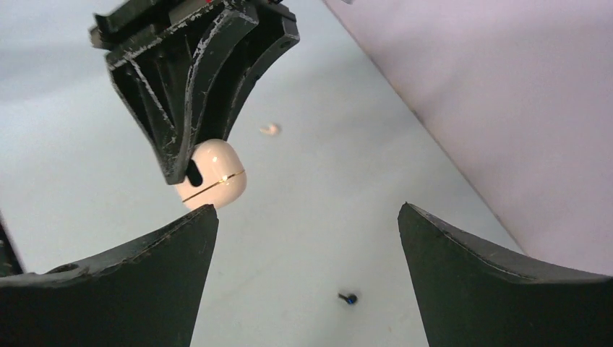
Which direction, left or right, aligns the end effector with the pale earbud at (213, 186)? Left, I think.
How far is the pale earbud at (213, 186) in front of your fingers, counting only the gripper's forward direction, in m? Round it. Roughly 0.04 m ahead of the tips.
